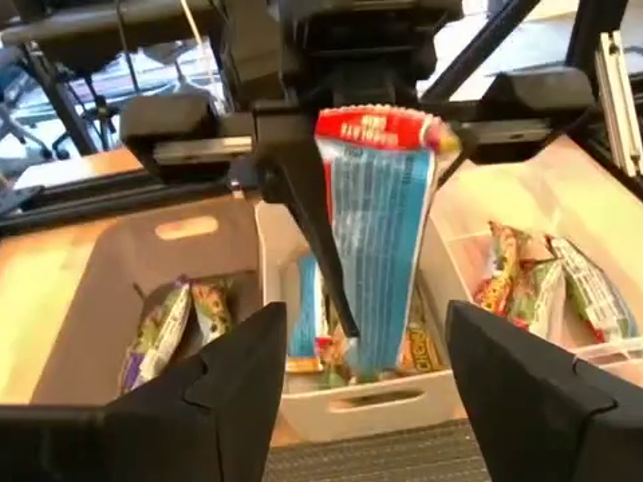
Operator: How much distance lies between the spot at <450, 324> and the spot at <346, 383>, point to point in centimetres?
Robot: 21.3 cm.
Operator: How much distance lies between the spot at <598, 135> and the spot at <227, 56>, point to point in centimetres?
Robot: 42.2 cm.
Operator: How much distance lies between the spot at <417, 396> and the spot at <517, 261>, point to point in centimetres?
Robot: 16.1 cm.
